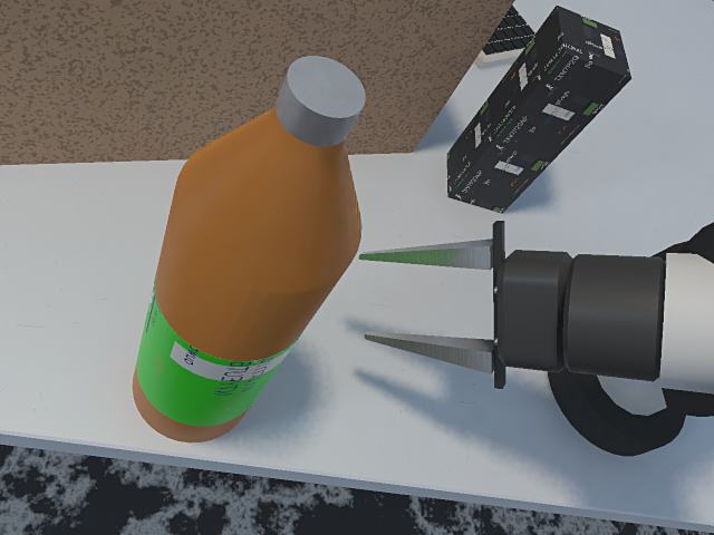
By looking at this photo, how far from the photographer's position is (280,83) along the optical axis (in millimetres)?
532

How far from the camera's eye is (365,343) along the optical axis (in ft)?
1.810

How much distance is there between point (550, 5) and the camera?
0.959m

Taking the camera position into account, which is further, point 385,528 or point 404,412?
point 385,528

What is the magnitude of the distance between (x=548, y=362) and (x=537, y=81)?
0.269 meters

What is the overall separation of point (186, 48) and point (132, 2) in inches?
2.16

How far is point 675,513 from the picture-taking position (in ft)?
1.903

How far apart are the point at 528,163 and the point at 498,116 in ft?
0.184

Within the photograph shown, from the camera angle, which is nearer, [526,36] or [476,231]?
[476,231]

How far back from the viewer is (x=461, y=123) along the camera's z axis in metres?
0.746

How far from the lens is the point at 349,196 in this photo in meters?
0.276

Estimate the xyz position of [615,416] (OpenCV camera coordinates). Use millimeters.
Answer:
(226, 131, 565)

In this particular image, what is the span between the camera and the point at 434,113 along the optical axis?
0.639 m

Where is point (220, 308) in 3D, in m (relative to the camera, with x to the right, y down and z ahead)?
(-0.062, 0.018, 0.291)

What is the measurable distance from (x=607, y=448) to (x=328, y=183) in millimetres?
444

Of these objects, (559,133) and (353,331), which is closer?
(353,331)

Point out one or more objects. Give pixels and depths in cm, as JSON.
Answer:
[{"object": "box", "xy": [537, 109], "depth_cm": 56.8}, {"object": "bottle", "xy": [250, 254], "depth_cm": 26.4}]

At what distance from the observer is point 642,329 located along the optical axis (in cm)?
35.1
